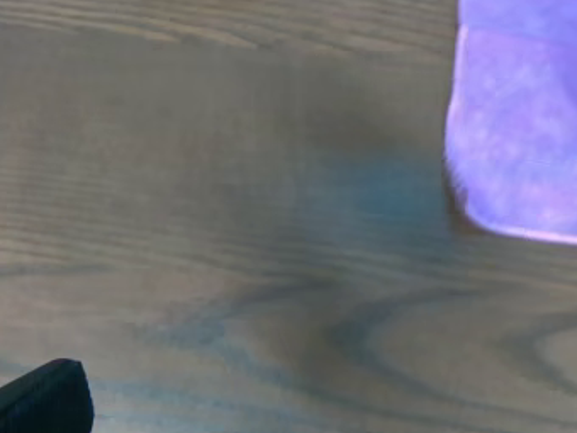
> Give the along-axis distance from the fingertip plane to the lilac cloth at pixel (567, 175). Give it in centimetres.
Roughly 29.4 cm ahead of the tips.
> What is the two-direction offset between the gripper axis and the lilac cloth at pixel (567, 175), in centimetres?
Move the gripper 16.7 cm to the right and 9.1 cm down.
